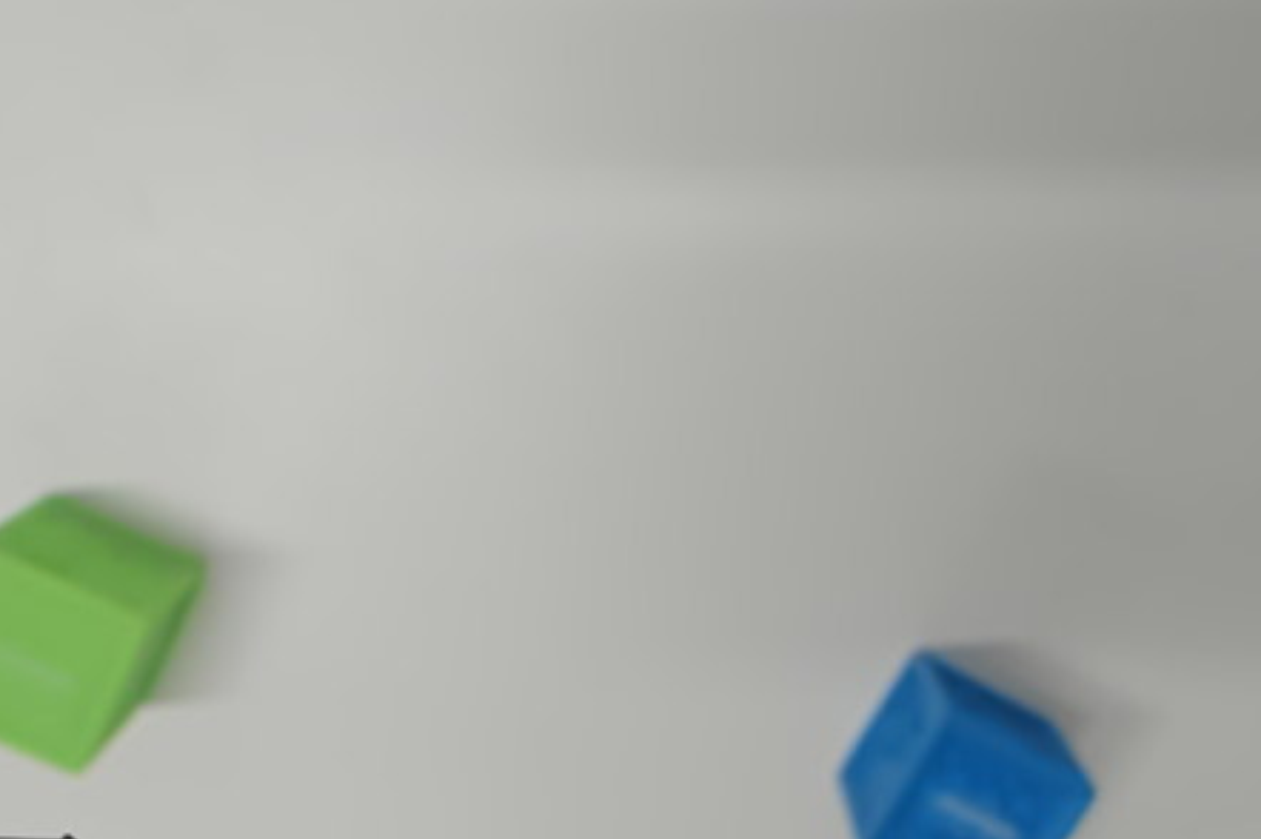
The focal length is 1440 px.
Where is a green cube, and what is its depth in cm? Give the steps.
Position in the image: (52, 629)
Opposite edges: (6, 747), (108, 514)
Span in the image = √((108 − 6)² + (747 − 514)²) = 254 px
True span ≈ 7.9 cm
Depth = focal length × true span ÷ span in the image = 1440 × 7.9 ÷ 254 = 44.8 cm
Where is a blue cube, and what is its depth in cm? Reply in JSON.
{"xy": [965, 786], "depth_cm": 43.4}
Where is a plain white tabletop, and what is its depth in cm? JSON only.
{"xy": [674, 243], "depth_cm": 44.3}
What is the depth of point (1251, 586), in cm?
47.3
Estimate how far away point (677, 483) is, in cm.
46.3
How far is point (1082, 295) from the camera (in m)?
0.449
